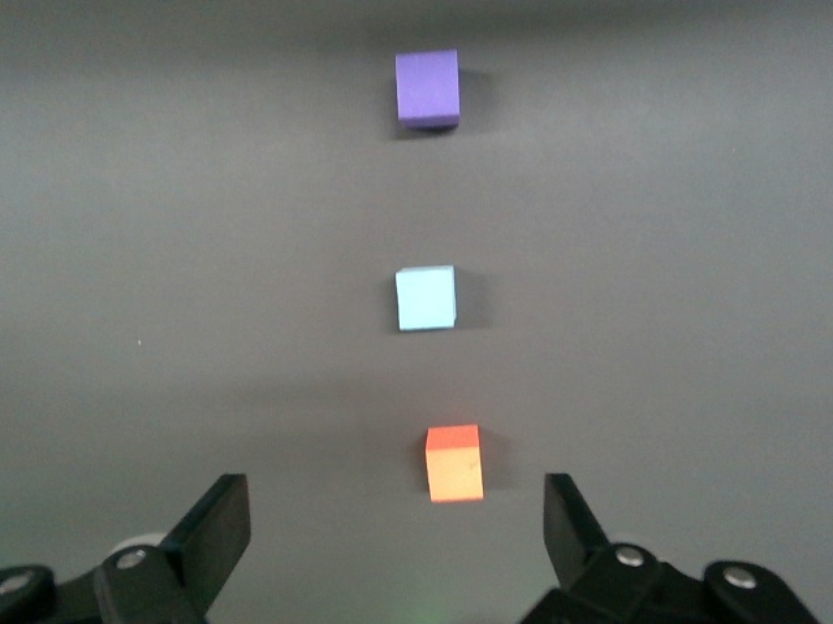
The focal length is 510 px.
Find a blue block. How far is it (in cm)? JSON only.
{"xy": [426, 298], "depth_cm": 51.9}
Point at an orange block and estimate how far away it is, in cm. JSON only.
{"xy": [452, 447], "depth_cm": 57.0}
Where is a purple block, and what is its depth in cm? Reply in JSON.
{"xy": [426, 74], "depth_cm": 49.4}
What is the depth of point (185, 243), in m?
0.60
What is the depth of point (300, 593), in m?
0.68
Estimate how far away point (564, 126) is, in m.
0.55
